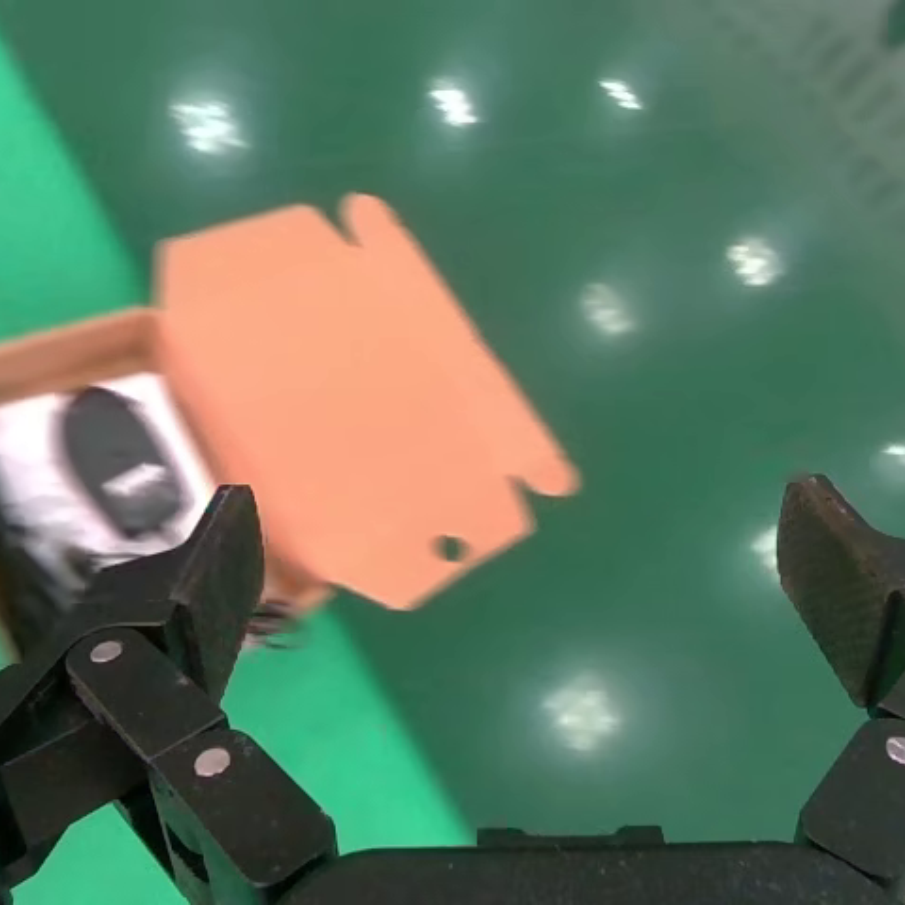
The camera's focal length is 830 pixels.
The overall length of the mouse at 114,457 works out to 0.11 metres.
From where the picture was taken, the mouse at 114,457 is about 0.56 metres away.
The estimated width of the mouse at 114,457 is 0.06 metres.
